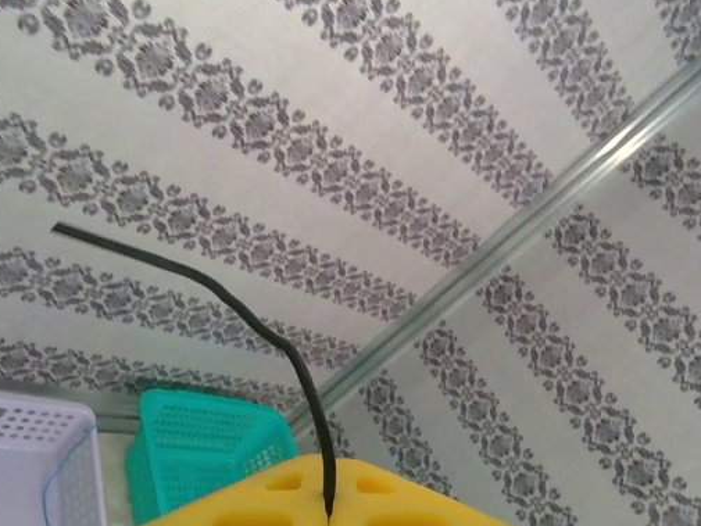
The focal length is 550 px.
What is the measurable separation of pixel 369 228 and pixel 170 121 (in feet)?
1.009

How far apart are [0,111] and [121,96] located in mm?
94

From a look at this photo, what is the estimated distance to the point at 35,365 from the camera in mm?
640

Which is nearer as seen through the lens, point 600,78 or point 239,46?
point 239,46

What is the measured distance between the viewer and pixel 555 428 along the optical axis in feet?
2.430

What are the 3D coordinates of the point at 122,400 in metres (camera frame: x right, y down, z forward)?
(-0.326, 0.197, 0.758)

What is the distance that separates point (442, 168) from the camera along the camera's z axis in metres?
0.700

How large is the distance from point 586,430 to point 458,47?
50.4cm

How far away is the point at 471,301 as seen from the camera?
87.1 cm

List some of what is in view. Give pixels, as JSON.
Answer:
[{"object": "dark cable", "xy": [245, 310]}]

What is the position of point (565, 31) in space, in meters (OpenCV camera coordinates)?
(0.237, -0.256, 0.622)

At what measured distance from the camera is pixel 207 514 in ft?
0.225

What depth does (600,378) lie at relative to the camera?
72.4 cm

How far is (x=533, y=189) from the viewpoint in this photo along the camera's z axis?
81.2cm

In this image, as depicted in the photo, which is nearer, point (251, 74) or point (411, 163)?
point (251, 74)

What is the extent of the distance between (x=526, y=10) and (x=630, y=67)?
21.5 cm

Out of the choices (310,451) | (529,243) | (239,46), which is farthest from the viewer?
(310,451)

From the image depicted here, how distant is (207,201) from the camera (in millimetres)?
580
